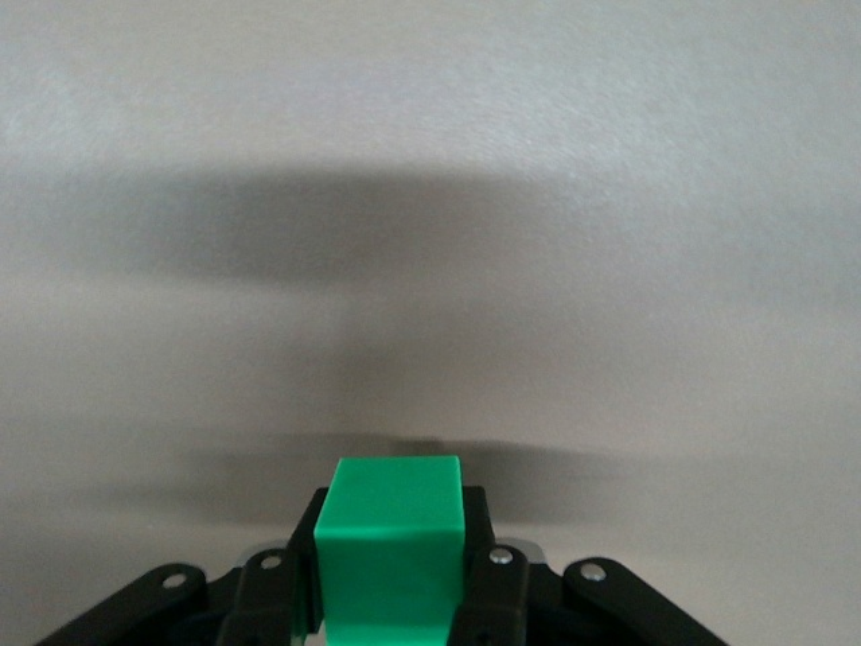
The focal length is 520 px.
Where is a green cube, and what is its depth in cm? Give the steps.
Location: (390, 530)
Edge pixels: (318, 551), (463, 551)
Apparent size = 463 - 318 = 145 px
Physical size: about 3.3 cm
Depth = focal length * physical size / apparent size = 520 * 3.3 / 145 = 11.8 cm
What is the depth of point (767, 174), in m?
0.14
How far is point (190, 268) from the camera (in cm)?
15.3
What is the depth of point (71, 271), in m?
0.15
